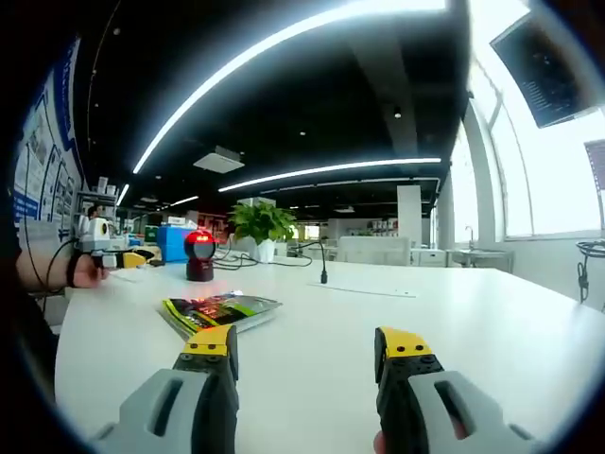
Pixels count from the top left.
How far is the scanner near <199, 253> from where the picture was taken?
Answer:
46.2 centimetres
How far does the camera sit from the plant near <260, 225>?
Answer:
95.3 centimetres
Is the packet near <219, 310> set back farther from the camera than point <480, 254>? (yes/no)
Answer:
no
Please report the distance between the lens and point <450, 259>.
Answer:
207.5 centimetres
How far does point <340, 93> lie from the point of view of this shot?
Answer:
214.3 centimetres
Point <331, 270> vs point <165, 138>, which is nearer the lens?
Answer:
point <331, 270>
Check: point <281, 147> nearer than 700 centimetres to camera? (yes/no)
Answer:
yes
